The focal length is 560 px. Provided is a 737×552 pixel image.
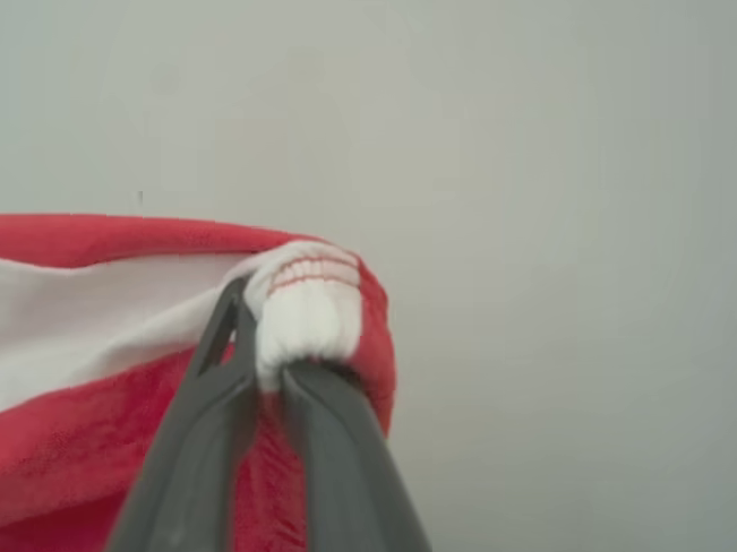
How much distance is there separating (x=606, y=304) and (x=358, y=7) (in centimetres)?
27.2

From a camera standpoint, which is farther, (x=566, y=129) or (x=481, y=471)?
(x=481, y=471)

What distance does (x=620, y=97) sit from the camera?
36.8 centimetres

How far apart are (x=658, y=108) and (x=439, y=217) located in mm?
150

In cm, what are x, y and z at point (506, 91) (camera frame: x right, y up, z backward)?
(9.1, 12.4, -38.6)

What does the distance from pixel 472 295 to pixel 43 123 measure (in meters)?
0.410

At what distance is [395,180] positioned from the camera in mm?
423

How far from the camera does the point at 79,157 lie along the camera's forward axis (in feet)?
1.574

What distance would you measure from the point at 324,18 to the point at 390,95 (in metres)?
0.075

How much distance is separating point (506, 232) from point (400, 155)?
0.095 m

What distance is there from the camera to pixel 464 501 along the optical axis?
1.575 ft

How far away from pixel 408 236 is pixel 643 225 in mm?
155

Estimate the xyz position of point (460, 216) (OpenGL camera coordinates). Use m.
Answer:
(0.065, 0.044, -0.417)

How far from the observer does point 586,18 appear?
0.362 m

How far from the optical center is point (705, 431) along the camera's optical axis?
40.8 cm

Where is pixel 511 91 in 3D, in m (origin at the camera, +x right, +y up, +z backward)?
(0.094, 0.124, -0.385)

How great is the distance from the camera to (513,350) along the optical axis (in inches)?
17.01

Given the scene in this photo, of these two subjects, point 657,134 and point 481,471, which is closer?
point 657,134

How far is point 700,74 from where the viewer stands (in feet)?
1.160

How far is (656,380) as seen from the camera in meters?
0.408
